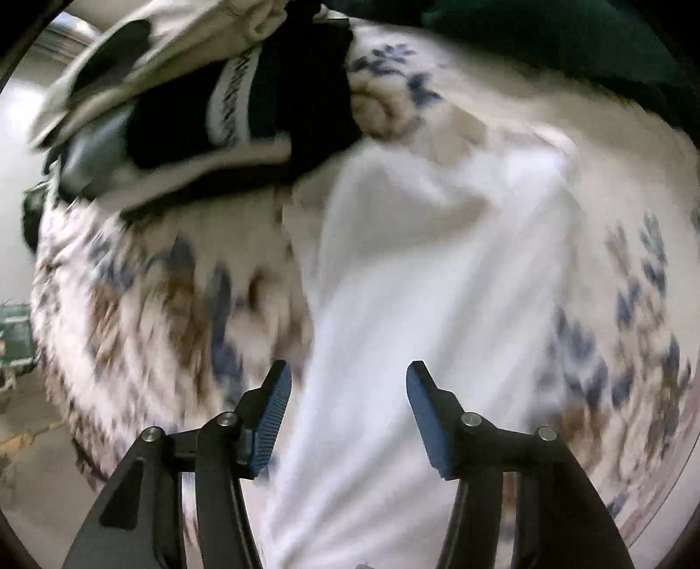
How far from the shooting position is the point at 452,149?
17.6 centimetres

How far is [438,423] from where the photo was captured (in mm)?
71

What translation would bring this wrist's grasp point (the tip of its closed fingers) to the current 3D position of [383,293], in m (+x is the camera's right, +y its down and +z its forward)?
(0.023, -0.038, 0.065)

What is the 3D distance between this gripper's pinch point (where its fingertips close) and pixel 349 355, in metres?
0.072

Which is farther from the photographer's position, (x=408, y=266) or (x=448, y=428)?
(x=408, y=266)

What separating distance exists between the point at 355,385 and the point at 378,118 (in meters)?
0.215

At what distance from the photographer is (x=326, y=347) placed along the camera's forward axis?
204 mm

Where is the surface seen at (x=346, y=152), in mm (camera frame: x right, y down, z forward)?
(-2, -113, 193)

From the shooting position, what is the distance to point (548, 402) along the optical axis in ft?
0.550

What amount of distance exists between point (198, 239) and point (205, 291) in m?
0.052

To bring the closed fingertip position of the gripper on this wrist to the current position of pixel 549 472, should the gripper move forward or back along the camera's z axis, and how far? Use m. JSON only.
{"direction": "back", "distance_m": 0.084}

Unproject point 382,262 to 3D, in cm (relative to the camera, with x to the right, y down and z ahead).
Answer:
(2.4, -2.4, 19.3)

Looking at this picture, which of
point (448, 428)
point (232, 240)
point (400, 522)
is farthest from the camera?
point (232, 240)

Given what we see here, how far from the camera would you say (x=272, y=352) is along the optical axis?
21.5 centimetres

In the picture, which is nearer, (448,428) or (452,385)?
(448,428)

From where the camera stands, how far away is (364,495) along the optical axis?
0.146 m

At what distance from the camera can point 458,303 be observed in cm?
18.2

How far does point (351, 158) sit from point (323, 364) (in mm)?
163

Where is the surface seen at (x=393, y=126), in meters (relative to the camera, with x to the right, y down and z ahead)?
(0.035, -0.136, 0.184)

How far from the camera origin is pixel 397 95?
181 millimetres

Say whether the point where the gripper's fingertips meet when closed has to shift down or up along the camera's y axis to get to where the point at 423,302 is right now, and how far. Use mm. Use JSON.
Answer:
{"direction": "up", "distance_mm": 32}

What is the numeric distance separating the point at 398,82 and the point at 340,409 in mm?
281

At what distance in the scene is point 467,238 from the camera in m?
0.178

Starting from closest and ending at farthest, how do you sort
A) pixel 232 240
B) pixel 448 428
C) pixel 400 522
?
pixel 448 428
pixel 400 522
pixel 232 240

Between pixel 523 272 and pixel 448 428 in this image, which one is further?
pixel 523 272

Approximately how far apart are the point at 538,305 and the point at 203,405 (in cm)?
32.1

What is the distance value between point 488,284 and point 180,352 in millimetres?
292
